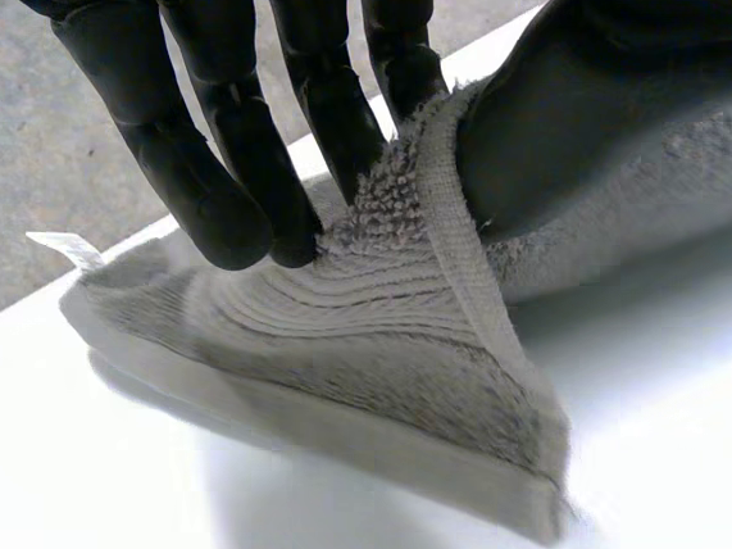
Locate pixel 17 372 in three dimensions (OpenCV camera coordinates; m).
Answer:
(-0.294, 0.083, 0.427)

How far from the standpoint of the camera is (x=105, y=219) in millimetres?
582

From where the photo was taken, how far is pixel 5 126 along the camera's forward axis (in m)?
0.512

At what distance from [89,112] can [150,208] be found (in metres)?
0.121

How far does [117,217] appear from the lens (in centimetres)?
58.8

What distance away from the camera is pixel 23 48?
50.4 cm

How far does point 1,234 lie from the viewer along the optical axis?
534 millimetres

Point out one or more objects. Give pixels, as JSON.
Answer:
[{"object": "white tag", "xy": [68, 248]}]

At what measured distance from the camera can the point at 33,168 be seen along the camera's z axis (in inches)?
21.02

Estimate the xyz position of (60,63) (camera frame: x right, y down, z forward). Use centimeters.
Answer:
(-31.7, -21.9, 52.2)

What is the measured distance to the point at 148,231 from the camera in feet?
1.931

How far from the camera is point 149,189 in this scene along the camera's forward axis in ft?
1.966

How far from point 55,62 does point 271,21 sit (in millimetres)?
246

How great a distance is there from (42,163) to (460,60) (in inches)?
21.76

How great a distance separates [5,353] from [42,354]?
56 millimetres
